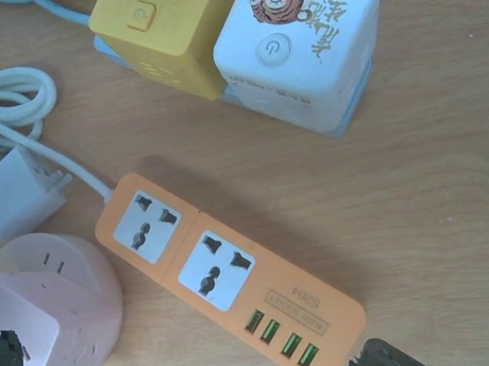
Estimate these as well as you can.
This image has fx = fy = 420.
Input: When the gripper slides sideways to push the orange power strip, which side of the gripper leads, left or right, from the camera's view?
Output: right
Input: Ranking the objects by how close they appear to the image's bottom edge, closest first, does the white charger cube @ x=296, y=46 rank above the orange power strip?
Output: no
